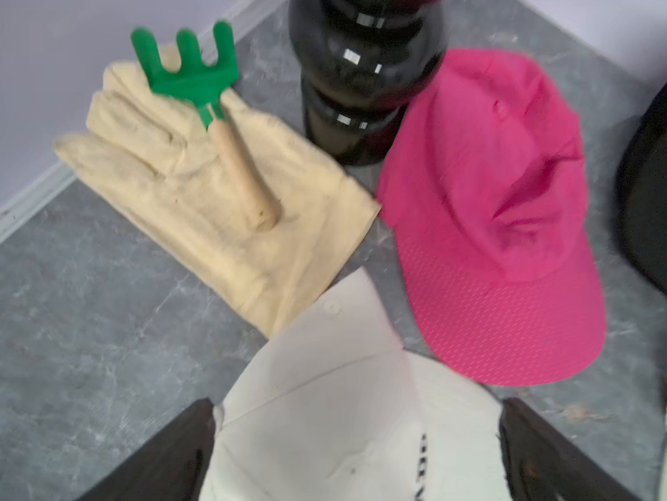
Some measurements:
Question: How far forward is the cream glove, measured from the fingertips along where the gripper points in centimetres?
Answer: Around 16.5 centimetres to go.

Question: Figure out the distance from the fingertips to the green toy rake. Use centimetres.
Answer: That's about 26.7 centimetres.

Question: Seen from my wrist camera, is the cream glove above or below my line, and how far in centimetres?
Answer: Jog 1.7 centimetres up.

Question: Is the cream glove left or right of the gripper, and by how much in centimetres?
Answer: That's 10.5 centimetres to the left.

